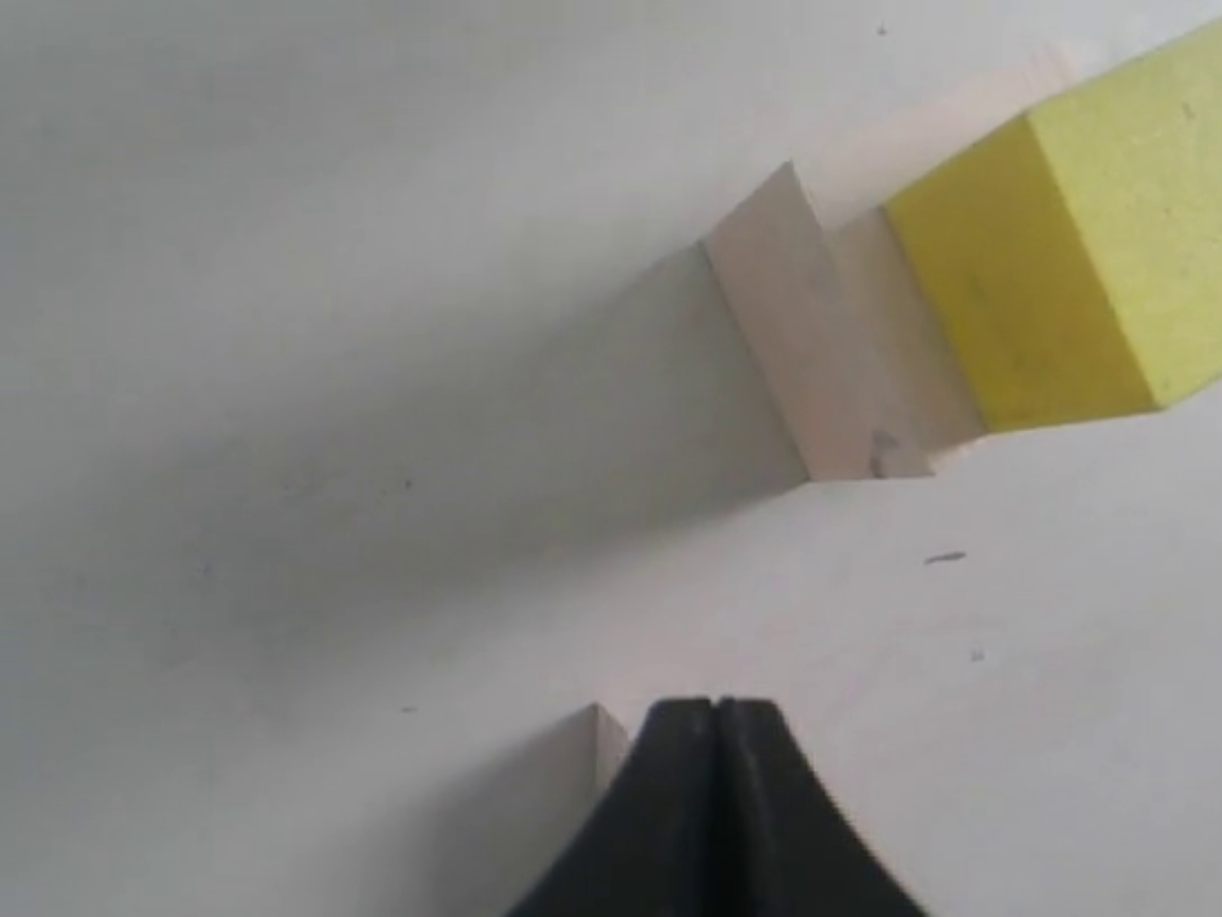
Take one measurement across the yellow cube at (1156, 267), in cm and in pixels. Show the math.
Real size ≈ 5.8 cm
Opposite edges: (1072, 92), (1210, 381)
Size in the image = √((1210 − 1072)² + (381 − 92)²) = 320 px
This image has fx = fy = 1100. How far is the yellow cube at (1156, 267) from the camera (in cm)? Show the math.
Distance from the camera = focal length × real size / size in the image = 1100 × 5.8 / 320 = 19.9 cm
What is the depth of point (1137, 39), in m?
0.362
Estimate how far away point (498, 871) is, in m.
0.304
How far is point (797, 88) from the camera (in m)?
0.331
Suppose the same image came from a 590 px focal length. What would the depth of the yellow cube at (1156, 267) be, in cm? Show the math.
Distance from the camera = focal length × real size / size in the image = 590 × 5.8 / 320 = 10.7 cm
